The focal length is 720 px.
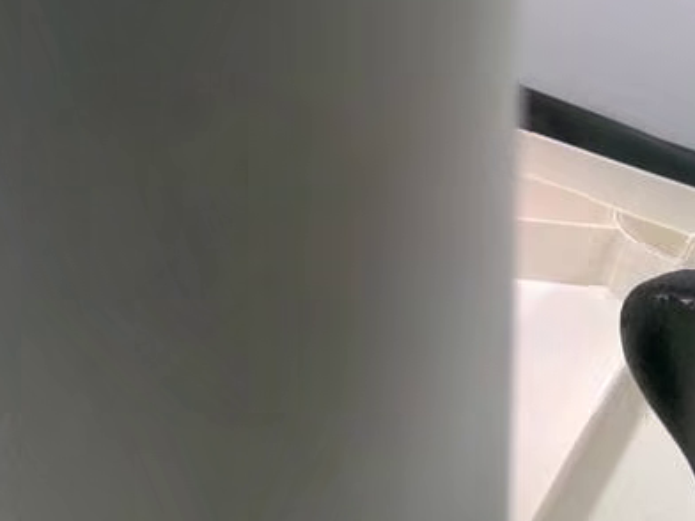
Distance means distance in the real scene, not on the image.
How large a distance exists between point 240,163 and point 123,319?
1.4 centimetres

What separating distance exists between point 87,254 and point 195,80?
1.3cm

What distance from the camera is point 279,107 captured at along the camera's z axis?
4.8 cm

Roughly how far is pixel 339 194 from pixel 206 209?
0.01m

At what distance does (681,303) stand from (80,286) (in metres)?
0.07

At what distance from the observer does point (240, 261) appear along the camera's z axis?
0.164ft

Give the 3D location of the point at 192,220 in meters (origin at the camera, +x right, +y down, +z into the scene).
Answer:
(-0.010, -0.003, 0.048)

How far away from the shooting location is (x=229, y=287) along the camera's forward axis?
0.05 meters

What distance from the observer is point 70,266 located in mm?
47

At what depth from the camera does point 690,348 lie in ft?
0.26

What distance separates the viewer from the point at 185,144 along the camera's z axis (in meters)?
0.04

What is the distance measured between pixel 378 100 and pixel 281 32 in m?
0.02

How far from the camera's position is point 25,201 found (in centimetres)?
4.5

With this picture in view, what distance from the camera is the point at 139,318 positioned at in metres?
0.05

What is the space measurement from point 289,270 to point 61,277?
0.050 feet

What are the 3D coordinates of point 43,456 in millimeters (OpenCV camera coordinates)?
(-24, 15, 56)

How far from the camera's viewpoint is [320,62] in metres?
0.05

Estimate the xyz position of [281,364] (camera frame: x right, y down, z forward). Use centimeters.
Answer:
(-0.5, 0.8, 5.5)
